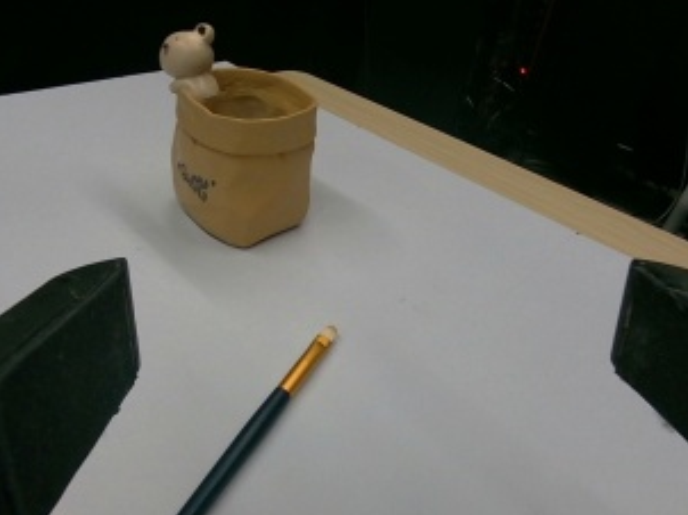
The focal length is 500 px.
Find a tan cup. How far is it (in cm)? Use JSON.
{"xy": [242, 140], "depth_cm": 23.5}
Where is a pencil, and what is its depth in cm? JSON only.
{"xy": [267, 413], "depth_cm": 18.6}
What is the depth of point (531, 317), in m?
0.252
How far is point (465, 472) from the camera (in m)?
0.181
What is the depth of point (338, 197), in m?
0.331
